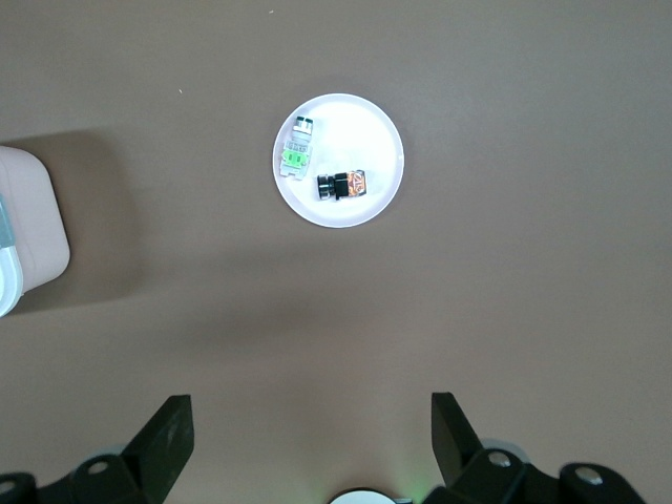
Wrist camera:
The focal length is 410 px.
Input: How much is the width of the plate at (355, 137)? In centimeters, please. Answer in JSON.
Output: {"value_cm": 18.3}
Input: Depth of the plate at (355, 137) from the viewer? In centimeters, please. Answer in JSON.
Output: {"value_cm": 57.7}
